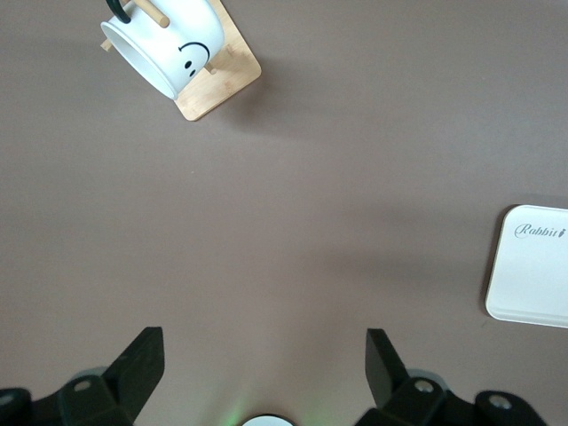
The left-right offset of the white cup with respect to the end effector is 4 inches to the left.
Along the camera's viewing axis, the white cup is 13 inches out.
